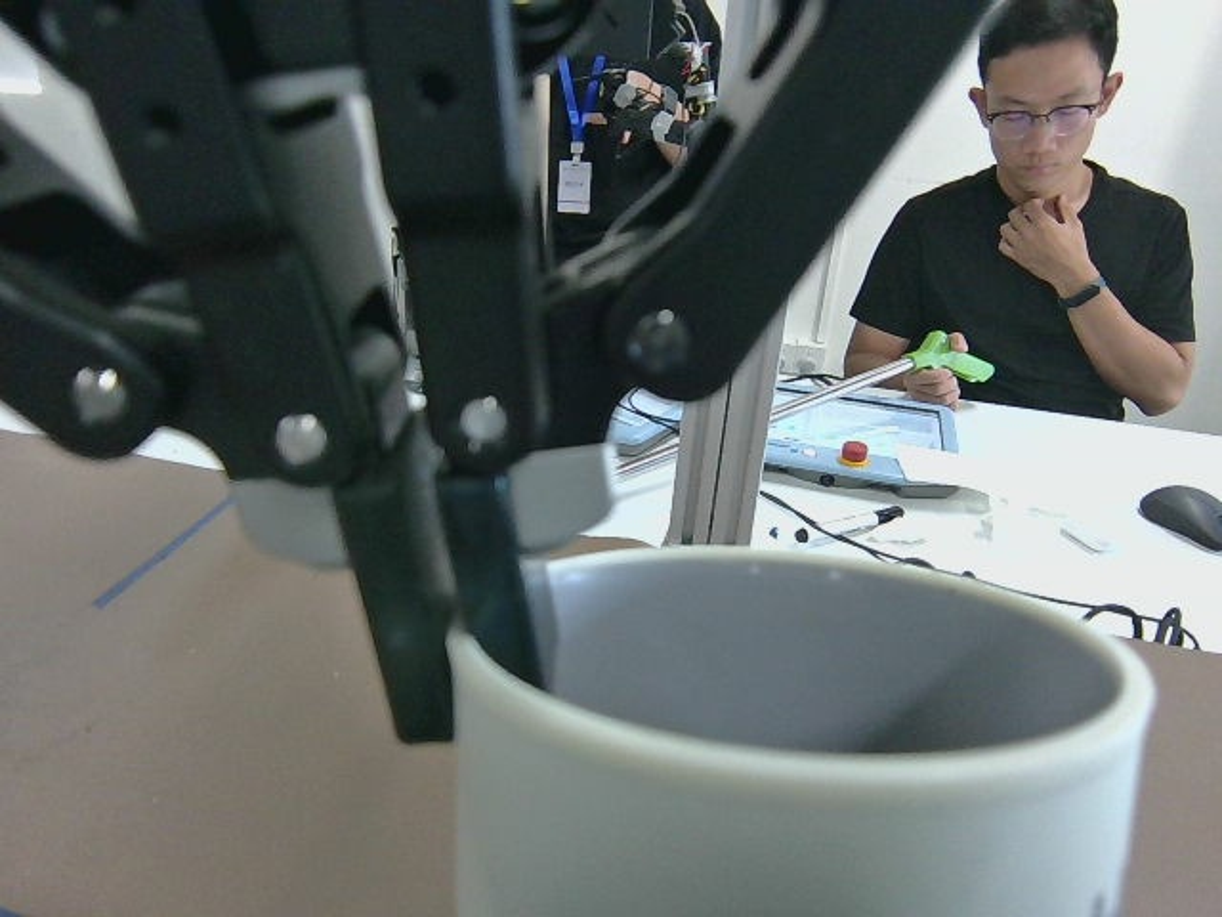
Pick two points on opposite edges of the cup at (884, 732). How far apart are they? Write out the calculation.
Actual span: about 8.0 cm
Edges: (457, 732), (1144, 732)
Apparent span = 1144 - 457 = 687 px
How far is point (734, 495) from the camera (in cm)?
63.6
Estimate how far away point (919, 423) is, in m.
1.133
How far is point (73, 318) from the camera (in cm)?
9.5
